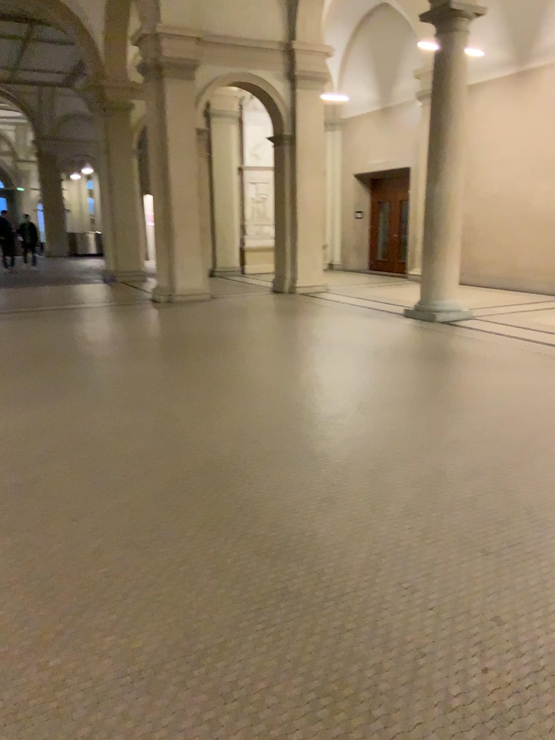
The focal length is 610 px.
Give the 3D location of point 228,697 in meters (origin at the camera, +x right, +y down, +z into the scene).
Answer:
(-0.16, 1.08, 1.99)

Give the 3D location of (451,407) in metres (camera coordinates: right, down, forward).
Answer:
(1.40, 0.37, 4.91)

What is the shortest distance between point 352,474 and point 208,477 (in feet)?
2.85

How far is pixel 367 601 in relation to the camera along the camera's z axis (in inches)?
97.0

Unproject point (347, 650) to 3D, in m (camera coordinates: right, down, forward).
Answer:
(0.25, 1.03, 2.18)

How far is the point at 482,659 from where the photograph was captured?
2.13 meters

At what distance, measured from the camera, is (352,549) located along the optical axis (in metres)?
2.86

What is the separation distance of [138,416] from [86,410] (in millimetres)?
474

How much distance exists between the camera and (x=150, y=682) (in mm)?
2049

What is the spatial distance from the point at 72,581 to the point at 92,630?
1.24 feet

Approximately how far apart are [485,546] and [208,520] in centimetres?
135

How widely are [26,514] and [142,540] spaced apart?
74 cm

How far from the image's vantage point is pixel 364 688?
201 cm

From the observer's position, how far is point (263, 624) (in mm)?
2330

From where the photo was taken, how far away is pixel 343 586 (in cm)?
256

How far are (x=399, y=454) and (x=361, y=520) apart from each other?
0.96 metres

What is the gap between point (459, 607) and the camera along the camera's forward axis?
2.42 metres

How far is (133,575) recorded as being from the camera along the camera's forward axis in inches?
105
